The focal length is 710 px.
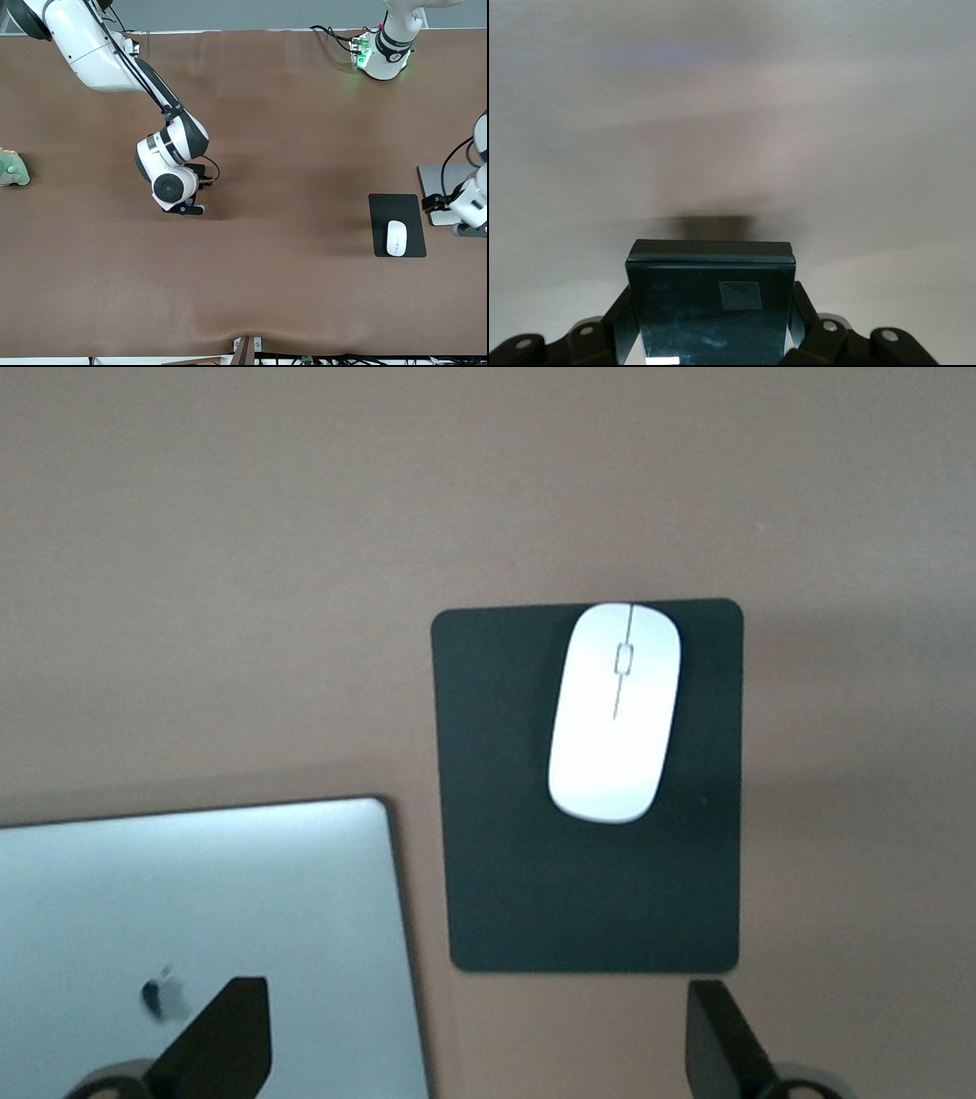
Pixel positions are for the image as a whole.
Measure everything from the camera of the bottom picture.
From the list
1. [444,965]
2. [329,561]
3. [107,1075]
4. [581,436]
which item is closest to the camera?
[107,1075]

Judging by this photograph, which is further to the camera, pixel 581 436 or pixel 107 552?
pixel 107 552

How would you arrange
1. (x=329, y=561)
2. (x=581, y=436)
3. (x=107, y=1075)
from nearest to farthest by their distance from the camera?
(x=107, y=1075), (x=581, y=436), (x=329, y=561)

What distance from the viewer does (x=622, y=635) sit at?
35.2cm

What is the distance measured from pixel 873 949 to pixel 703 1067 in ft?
1.005

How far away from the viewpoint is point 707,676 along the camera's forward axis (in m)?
0.369

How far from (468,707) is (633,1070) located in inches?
9.19

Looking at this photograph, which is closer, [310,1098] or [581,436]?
[581,436]

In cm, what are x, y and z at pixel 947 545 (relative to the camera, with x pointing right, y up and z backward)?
(23.1, 9.5, -34.5)

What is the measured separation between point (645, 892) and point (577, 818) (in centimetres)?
5.7

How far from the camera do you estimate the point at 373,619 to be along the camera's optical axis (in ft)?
1.272

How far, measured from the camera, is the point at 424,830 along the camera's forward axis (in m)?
0.402

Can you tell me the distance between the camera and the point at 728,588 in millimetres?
362

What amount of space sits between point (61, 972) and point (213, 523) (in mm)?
284

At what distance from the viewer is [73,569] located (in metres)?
0.405

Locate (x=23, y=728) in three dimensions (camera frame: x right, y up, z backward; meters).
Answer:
(-0.270, 0.003, -0.423)

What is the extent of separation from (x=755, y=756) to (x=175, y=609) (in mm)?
327

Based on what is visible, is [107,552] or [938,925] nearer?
[938,925]

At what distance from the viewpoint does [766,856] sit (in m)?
0.380

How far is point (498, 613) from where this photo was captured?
14.88 inches

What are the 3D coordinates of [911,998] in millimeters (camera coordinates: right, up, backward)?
(237, -148, -381)

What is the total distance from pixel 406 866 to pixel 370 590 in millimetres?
155

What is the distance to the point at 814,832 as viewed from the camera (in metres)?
0.375
